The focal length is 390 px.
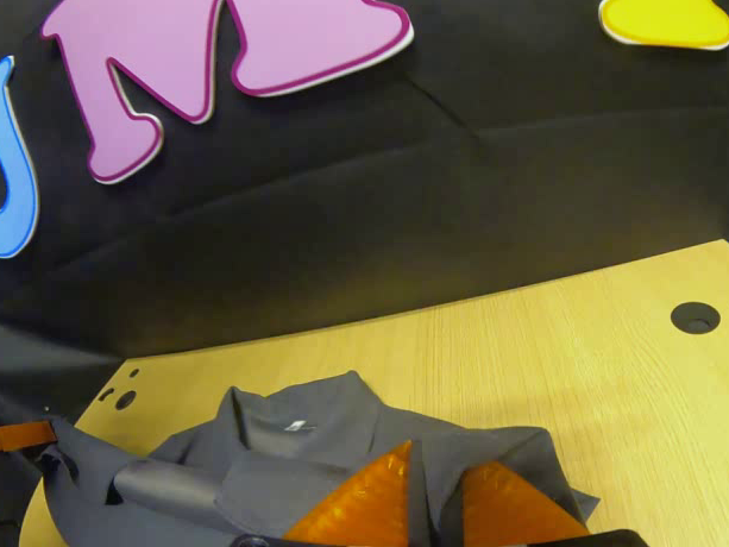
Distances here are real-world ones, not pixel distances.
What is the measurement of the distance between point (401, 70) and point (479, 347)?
12.21 inches

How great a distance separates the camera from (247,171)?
0.342 meters

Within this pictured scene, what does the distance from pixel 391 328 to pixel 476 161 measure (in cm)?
25.1

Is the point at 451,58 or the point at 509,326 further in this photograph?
the point at 509,326

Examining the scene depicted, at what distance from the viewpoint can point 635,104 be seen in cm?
25.3

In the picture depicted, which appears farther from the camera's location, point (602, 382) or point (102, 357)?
point (102, 357)

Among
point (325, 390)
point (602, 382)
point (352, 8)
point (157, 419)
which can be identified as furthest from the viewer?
point (157, 419)

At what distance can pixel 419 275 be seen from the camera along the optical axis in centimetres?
43.2

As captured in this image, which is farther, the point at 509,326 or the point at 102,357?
the point at 102,357

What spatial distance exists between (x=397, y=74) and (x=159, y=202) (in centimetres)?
28.4

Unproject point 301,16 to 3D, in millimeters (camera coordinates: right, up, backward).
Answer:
(-61, 231, -235)

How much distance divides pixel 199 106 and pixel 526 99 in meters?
0.287

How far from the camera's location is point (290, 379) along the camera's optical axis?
0.452m

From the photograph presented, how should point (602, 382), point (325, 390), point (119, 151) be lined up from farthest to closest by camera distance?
point (325, 390) → point (119, 151) → point (602, 382)

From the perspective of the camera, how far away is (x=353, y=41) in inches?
9.84

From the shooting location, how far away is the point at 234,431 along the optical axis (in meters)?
0.382

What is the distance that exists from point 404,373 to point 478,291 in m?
0.147

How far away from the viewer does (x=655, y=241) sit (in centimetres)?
35.7

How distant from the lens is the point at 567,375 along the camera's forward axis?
0.954ft

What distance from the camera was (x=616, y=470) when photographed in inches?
7.38

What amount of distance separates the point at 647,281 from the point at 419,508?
0.400 metres

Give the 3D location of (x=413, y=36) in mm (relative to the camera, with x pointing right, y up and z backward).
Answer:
(30, 214, -245)

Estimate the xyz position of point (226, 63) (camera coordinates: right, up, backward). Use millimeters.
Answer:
(-126, 201, -265)
